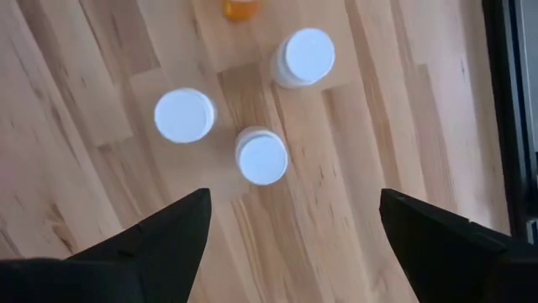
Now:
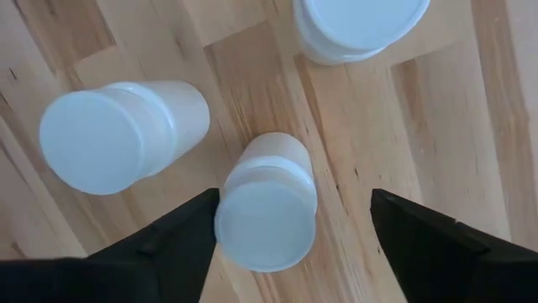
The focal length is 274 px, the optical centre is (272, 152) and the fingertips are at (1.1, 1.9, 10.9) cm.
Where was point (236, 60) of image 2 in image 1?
[235, 82]
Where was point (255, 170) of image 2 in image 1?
[256, 135]
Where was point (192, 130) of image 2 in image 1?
[214, 119]
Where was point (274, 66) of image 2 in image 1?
[257, 87]
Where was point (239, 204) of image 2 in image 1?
[253, 148]
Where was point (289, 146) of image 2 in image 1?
[268, 130]
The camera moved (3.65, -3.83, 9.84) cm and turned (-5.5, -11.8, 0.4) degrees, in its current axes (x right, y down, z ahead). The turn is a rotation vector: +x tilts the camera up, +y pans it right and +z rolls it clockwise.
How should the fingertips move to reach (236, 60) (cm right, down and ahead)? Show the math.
Same point in image 1: (235, 82)
Lens distortion: small
With the camera's turn undone = (235, 82) rotated by (5.5, 11.8, -0.4) degrees = (291, 54)
Parallax in x = 291 - 236 = 55 px
Pixels from centre = 291 - 272 = 19 px
Depth = (focal length × move right - pixels from centre × move ahead) / parallax = (274 × 3.65 - 19 × 9.84) / 55 = (1000.1 - 186.96) / 55 = 813.14 / 55 = 14.8 cm
Right of the camera = (x - centre x) × depth / focal length = (236 - 272) × 14.8 / 274 = -1.9 cm
Down from the camera = (y - centre y) × depth / focal length = (60 - 152) × 14.8 / 274 = -5.0 cm
From the fingertips = (right, down, depth) - fingertips = (-1.9, -5.0, 14.8) - (1.1, 1.9, 10.9) = (-3.0, -6.9, 3.9) cm
Would closing now pinch that exact spot? no
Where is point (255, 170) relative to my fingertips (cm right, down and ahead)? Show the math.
Same point in image 1: (256, 135)
Lens distortion: small
With the camera's turn undone = (256, 135) rotated by (5.5, 11.8, -0.4) degrees = (313, 108)
Parallax in y = 108 - 170 = -62 px
Pixels from centre = 108 - 152 = -44 px
Depth = (focal length × move down - pixels from centre × move ahead) / parallax = (274 × (-3.83) - (-44) × 9.84) / (-62) = (-1049.42 - (-432.96)) / (-62) = -616.46 / (-62) = 9.9 cm
Right of the camera = (x - centre x) × depth / focal length = (255 - 272) × 9.9 / 274 = -0.6 cm
Down from the camera = (y - centre y) × depth / focal length = (170 - 152) × 9.9 / 274 = 0.7 cm
From the fingertips = (right, down, depth) - fingertips = (-0.6, 0.7, 9.9) - (1.1, 1.9, 10.9) = (-1.7, -1.2, -1.0) cm
Would closing now pinch that exact spot? maybe
